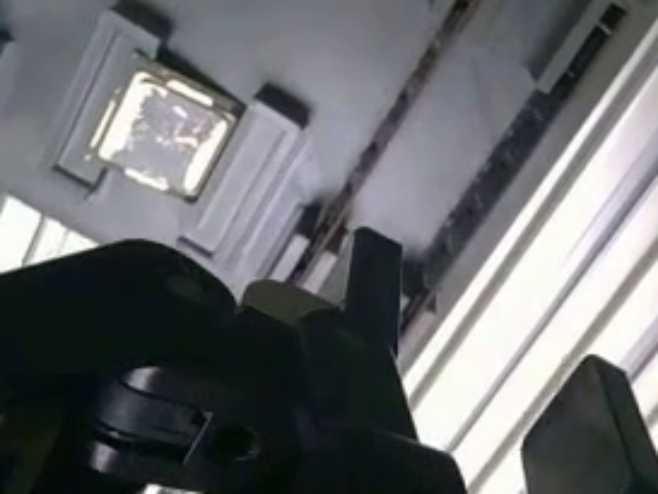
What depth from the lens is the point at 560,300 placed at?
324 mm

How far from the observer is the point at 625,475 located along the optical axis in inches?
4.72

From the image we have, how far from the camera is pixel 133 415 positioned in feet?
0.320

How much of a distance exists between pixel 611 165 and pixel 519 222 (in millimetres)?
35

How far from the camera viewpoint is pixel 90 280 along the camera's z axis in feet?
0.349

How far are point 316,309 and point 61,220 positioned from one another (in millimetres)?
221

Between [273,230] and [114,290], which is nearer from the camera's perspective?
[114,290]

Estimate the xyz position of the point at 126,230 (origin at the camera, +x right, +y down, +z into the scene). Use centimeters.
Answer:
(-6.5, -0.5, 32.4)

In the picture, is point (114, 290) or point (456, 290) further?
point (456, 290)

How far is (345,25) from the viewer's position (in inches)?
11.55

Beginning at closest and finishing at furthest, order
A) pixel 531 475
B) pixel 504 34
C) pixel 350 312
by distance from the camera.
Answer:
pixel 350 312 → pixel 531 475 → pixel 504 34

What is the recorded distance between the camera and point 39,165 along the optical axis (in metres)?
0.317

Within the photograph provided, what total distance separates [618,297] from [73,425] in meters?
0.258

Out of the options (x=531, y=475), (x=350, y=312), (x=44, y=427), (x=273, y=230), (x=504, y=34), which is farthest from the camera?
(x=273, y=230)

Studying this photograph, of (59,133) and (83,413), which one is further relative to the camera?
(59,133)

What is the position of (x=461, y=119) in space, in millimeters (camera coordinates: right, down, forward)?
(41, -39, 298)

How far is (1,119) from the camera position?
1.038ft

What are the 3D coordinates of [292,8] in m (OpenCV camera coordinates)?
(-0.010, -0.069, 0.294)

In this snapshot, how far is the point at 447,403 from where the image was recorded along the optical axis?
1.125 feet

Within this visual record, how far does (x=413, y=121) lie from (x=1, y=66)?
0.126 m

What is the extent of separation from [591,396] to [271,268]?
0.186 meters

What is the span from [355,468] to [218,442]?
0.82 inches

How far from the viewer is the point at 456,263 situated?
315 mm
